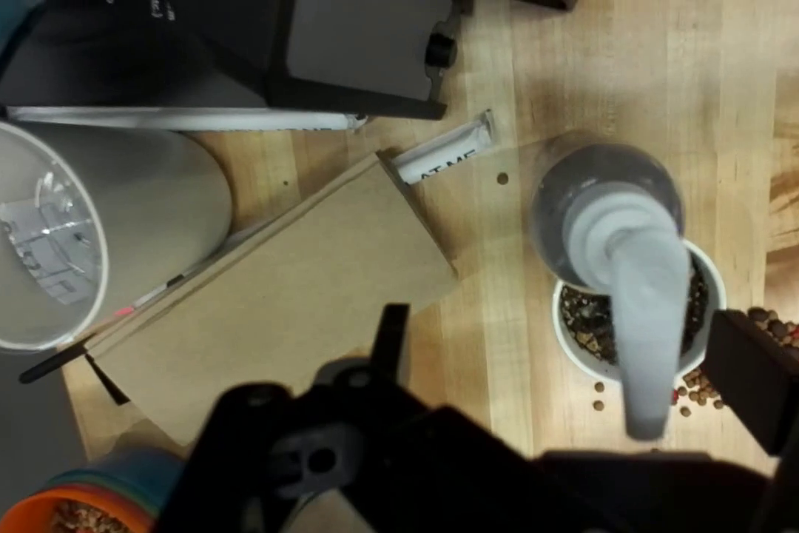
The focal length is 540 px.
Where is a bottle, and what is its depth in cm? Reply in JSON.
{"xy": [607, 220], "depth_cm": 12.3}
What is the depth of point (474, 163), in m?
0.31
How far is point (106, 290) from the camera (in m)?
0.23
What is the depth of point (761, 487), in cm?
8.6
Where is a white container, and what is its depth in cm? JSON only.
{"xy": [114, 195], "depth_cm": 22.8}
